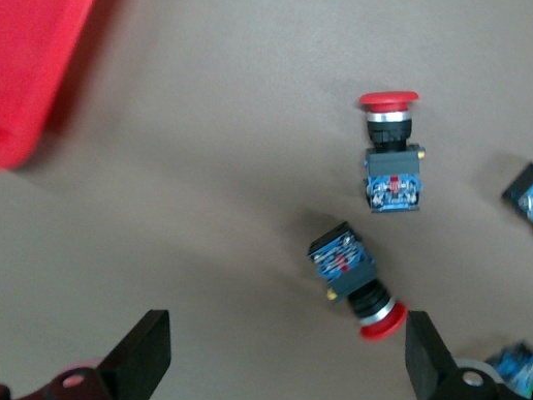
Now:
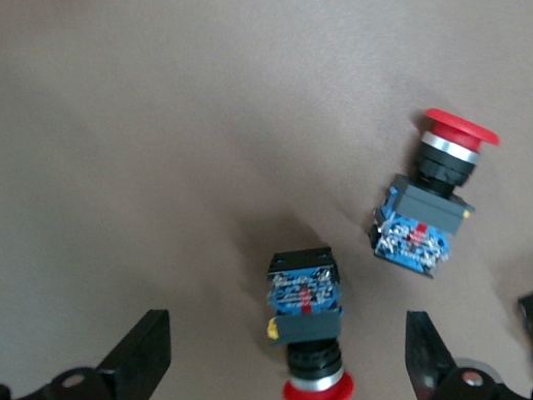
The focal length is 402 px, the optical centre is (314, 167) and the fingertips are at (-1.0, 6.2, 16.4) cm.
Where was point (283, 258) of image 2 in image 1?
[317, 242]
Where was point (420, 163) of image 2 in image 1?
[372, 136]
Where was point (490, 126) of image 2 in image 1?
[414, 86]
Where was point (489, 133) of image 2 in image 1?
[410, 94]
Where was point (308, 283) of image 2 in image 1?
[337, 251]
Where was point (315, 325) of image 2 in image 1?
[357, 276]
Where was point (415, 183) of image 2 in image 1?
[375, 151]
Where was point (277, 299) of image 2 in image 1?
[322, 271]
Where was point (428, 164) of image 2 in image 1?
[376, 135]
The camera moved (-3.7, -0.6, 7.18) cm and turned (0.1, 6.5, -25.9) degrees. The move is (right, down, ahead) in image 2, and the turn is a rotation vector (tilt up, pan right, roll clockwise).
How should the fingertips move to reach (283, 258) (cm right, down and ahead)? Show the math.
Same point in image 1: (317, 242)
Lens distortion: small
Corrected for the turn = (317, 242) rotated by (-0.1, -6.5, 25.9) degrees = (239, 227)
Disparity in x = 239 − 283 = -44 px
Pixels from centre = 239 − 314 = -75 px
Depth = (focal length × move right − pixels from centre × move ahead) / disparity = (402 × (-3.7) − (-75) × 7.18) / (-44) = (-1487.4 − (-538.5)) / (-44) = -948.9 / (-44) = 21.6 cm
Right of the camera = (x − centre x) × depth / focal length = (283 − 314) × 21.6 / 402 = -1.7 cm
Down from the camera = (y − centre y) × depth / focal length = (258 − 167) × 21.6 / 402 = 4.9 cm
From the fingertips = (right, down, depth) − fingertips = (-1.7, 4.9, 21.6) − (-1.0, 6.2, 16.4) = (-0.7, -1.3, 5.2) cm
Between the fingers? no
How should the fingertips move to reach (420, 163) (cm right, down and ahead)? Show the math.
Same point in image 1: (372, 136)
Lens distortion: small
Corrected for the turn = (372, 136) rotated by (-0.1, -6.5, 25.9) degrees = (335, 155)
Disparity in x = 335 − 420 = -85 px
Pixels from centre = 335 − 314 = 21 px
Depth = (focal length × move right − pixels from centre × move ahead) / disparity = (402 × (-3.7) − 21 × 7.18) / (-85) = (-1487.4 − 150.78) / (-85) = -1638.18 / (-85) = 19.3 cm
Right of the camera = (x − centre x) × depth / focal length = (420 − 314) × 19.3 / 402 = 5.1 cm
Down from the camera = (y − centre y) × depth / focal length = (163 − 167) × 19.3 / 402 = -0.2 cm
From the fingertips = (right, down, depth) − fingertips = (5.1, -0.2, 19.3) − (-1.0, 6.2, 16.4) = (6.1, -6.4, 2.9) cm
Between the fingers? no
